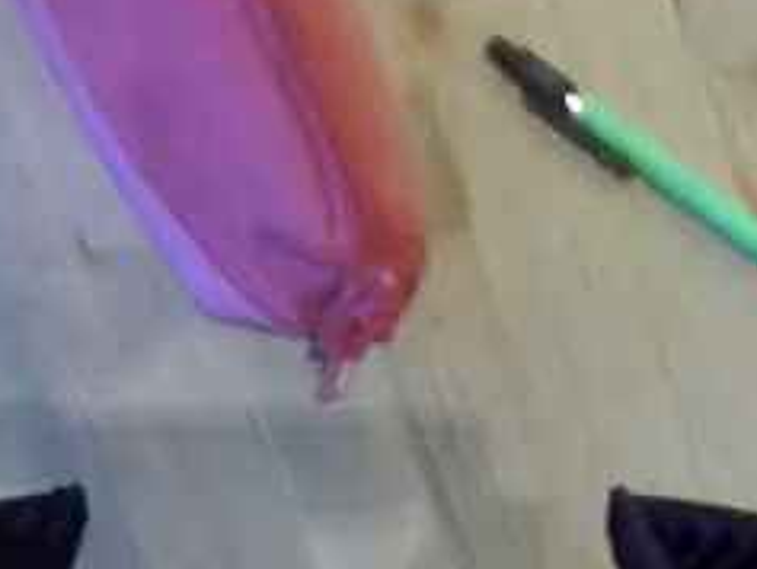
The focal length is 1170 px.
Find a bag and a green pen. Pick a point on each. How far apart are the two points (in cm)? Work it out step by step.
Bag: at (199, 81), depth ≈ 28.8 cm
Green pen: at (672, 174), depth ≈ 38.6 cm
Difference across the image ≈ 14.5 cm
Depth difference = 38.6 - 28.8 = 9.8 cm
Straight-line distance = sqrt(difference across the image^2 + depth difference^2) = sqrt(14.5^2 + 9.8^2) = 17.5 cm
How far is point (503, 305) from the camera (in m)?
0.39
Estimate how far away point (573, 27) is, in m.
0.38
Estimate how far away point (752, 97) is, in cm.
39.7
